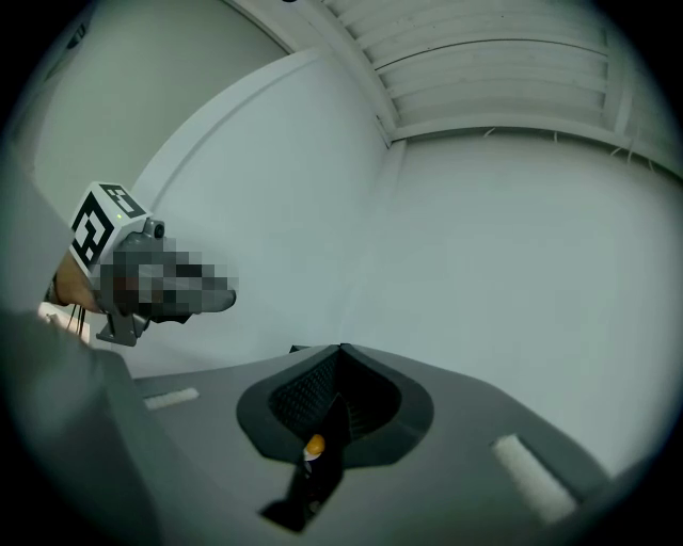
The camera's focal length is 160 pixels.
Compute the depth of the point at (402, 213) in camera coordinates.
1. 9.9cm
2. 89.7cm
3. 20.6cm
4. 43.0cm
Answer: 2.
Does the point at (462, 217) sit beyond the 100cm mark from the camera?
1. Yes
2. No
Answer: 2.
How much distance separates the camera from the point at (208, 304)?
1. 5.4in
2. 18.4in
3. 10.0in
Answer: 1.
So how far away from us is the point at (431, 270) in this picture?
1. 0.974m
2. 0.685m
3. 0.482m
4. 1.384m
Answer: 2.
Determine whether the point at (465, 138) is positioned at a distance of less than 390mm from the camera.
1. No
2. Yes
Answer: 1.
